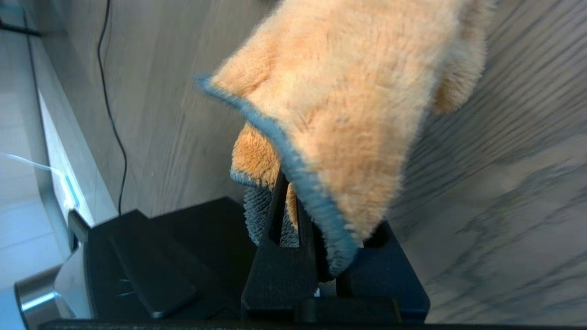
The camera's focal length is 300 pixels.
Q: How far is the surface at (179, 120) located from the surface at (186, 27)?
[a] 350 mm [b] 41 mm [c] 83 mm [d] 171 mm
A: d
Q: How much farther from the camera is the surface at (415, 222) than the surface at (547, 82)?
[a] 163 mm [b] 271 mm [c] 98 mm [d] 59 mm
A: c
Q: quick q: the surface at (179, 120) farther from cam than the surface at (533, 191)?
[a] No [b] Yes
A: b
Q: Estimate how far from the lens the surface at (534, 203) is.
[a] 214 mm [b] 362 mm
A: a
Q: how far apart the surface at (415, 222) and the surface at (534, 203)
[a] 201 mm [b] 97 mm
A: b
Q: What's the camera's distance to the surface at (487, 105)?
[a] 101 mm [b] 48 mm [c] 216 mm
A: c
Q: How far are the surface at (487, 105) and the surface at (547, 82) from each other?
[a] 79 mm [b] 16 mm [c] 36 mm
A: c
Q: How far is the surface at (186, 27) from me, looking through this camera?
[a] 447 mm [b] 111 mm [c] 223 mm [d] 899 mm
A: a
